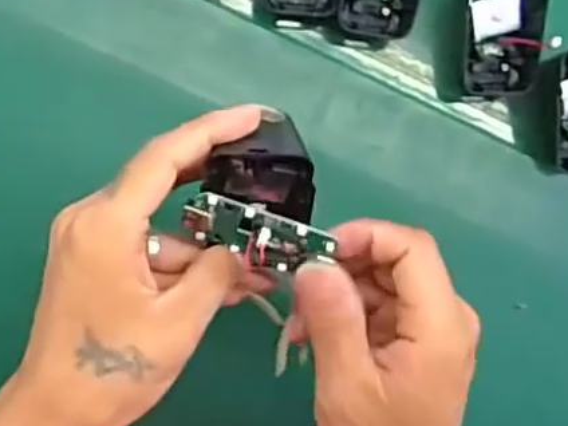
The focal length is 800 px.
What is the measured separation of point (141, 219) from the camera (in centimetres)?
29.6

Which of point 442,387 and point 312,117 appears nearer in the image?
point 442,387

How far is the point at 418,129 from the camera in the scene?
449 millimetres

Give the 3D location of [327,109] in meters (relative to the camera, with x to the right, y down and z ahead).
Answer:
(0.024, -0.058, 0.449)

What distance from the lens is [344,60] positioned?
448 mm

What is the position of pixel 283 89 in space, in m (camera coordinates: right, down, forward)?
(-0.001, -0.069, 0.443)

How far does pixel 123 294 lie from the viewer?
0.297 meters

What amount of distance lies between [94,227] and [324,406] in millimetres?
116

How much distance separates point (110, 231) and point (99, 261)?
1.2cm

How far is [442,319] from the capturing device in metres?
0.310

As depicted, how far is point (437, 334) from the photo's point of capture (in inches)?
12.16

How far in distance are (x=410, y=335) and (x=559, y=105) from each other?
20.9 centimetres

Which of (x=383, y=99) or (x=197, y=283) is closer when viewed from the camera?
(x=197, y=283)

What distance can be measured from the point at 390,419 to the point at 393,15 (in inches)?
9.28

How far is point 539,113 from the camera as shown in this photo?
460mm

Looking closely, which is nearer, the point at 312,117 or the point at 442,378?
the point at 442,378

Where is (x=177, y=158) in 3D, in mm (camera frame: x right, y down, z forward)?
(-40, -20, 298)

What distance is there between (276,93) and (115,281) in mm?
184

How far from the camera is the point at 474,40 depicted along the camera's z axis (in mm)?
454

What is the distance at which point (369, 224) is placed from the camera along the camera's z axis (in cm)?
31.8

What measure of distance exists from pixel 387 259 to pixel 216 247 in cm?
7.3
